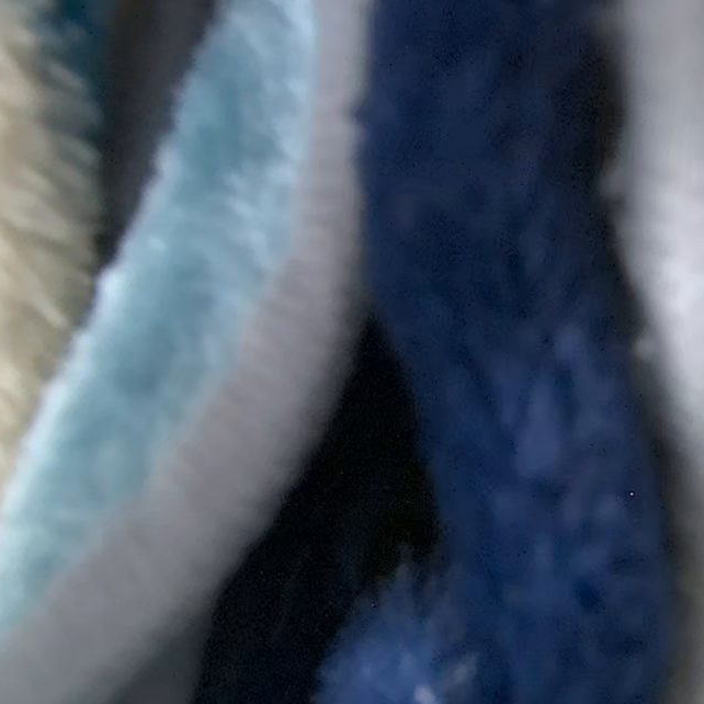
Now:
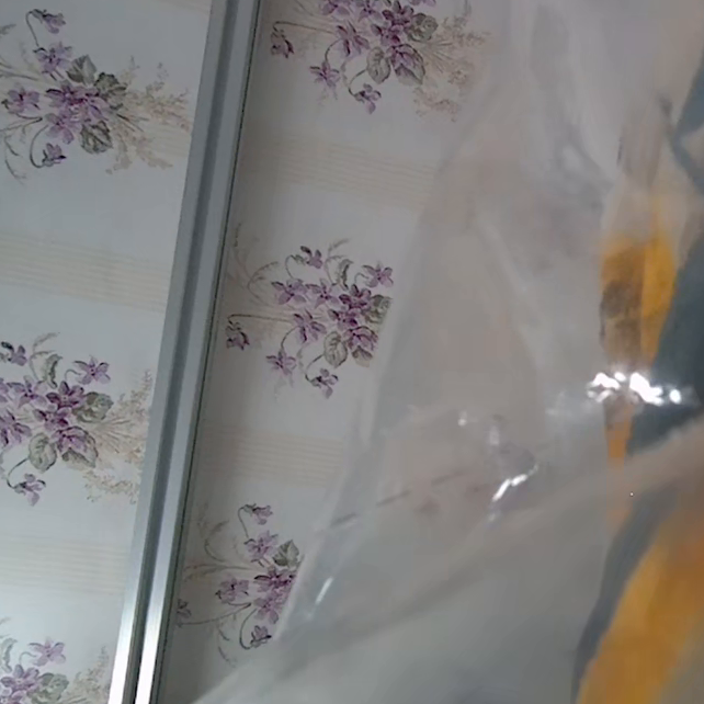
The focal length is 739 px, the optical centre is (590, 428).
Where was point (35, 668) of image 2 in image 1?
out of view
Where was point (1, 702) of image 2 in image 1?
out of view
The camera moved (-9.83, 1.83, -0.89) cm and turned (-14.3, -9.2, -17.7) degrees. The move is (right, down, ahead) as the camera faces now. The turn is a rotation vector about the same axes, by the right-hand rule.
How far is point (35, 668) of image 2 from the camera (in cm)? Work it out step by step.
In image 1: out of view, so can't triangulate
Depth ≈ 58.1 cm
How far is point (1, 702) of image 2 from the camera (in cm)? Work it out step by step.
In image 1: out of view, so can't triangulate
Depth ≈ 57.6 cm
